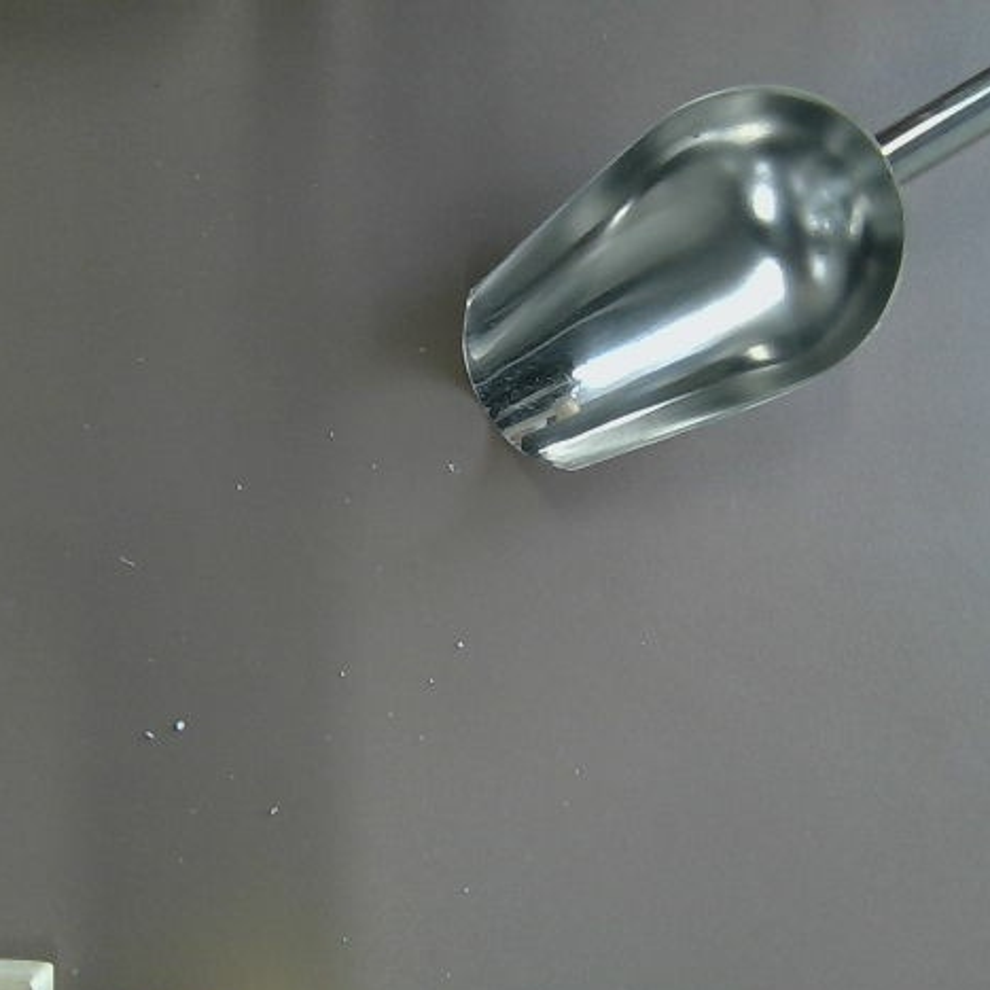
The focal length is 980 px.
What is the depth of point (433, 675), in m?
0.347
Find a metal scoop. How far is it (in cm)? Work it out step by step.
Pixel: (726, 259)
Endpoints: (725, 92), (892, 289)
Size in pixels = √((892 - 725)² + (289 - 92)²) = 258 px
Actual size ≈ 8.2 cm
Distance from the camera = focal length × actual size / size in pixels = 980 × 8.2 / 258 = 31.1 cm
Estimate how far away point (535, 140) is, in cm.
34.9
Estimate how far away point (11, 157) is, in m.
0.344
